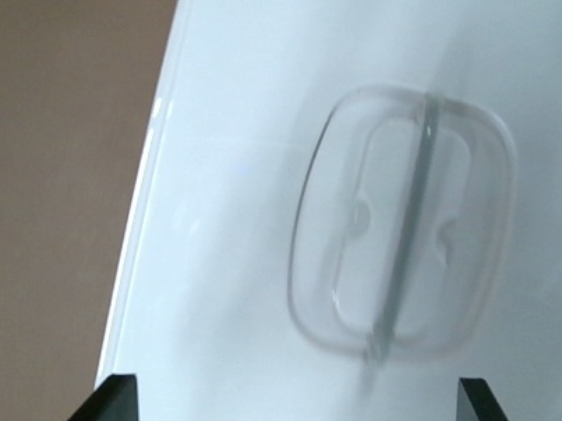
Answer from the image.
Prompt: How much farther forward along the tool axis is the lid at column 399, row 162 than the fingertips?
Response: roughly 103 millimetres

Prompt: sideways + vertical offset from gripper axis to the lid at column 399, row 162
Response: right: 42 millimetres, then up: 65 millimetres

